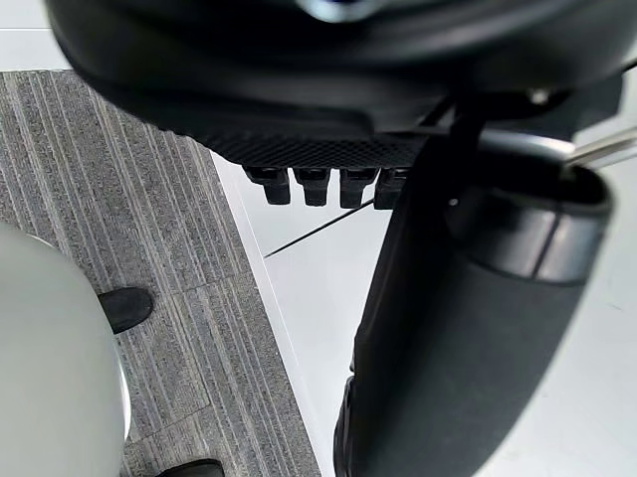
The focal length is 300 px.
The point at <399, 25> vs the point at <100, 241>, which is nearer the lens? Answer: The point at <399, 25>.
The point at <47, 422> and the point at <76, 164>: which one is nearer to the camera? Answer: The point at <47, 422>.
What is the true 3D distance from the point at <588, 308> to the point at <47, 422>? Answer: Approximately 0.238 m.
